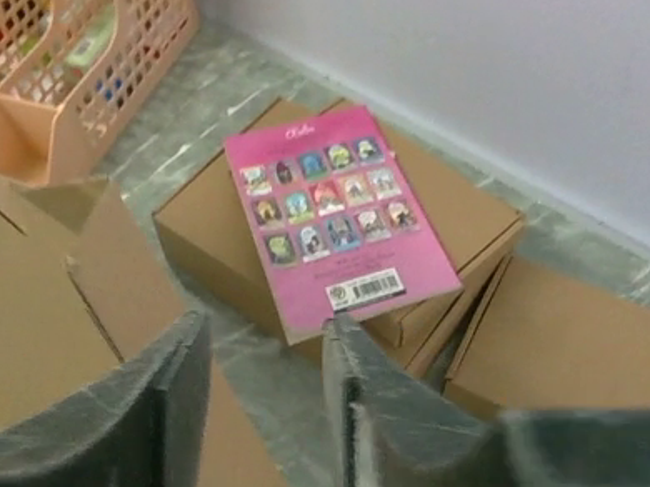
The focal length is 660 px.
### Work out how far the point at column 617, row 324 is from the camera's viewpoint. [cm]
The distance from the camera to the point at column 617, row 324 comes out to 51.7 cm.

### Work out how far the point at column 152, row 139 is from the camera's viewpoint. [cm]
The distance from the camera to the point at column 152, row 139 comes out to 70.4 cm.

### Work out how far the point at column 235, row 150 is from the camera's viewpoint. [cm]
The distance from the camera to the point at column 235, row 150 comes out to 54.6 cm.

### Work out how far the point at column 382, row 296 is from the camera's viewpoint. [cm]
The distance from the camera to the point at column 382, row 296 comes out to 46.2 cm.

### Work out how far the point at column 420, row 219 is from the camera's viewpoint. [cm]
The distance from the camera to the point at column 420, row 219 comes out to 50.0 cm.

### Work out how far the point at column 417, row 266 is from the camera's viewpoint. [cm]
The distance from the camera to the point at column 417, row 266 comes out to 47.5 cm.

